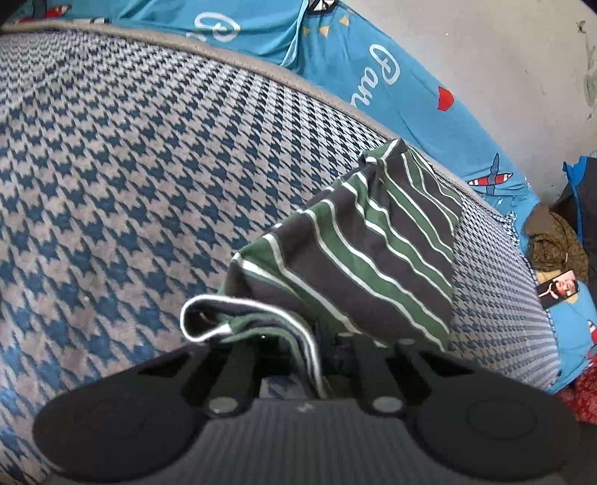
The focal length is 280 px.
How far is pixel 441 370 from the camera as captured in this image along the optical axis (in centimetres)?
7.5

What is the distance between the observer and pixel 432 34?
16.79 inches

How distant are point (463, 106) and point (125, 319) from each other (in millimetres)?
715

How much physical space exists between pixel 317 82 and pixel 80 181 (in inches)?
16.07

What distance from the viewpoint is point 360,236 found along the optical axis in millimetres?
253

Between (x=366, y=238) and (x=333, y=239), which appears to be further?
(x=366, y=238)

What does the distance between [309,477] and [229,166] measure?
230mm

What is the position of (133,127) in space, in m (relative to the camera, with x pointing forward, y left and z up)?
(0.187, 0.149, 0.112)

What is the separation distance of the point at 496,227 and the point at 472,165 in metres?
0.19

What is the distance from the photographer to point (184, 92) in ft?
0.80

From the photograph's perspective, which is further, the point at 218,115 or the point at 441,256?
the point at 441,256

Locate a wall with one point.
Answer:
(504, 56)

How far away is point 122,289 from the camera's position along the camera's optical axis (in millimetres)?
127

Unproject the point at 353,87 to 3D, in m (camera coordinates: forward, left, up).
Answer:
(0.429, -0.086, 0.303)

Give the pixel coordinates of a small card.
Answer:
[558, 289]

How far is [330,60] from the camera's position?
38.7 centimetres

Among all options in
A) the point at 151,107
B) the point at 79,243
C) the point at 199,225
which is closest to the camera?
the point at 79,243

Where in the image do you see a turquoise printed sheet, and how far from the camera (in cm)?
(373, 75), 41.9 cm

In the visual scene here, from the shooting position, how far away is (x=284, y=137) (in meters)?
0.29

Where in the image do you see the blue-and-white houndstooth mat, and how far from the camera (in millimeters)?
(131, 168), 169 millimeters

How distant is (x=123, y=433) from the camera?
43mm
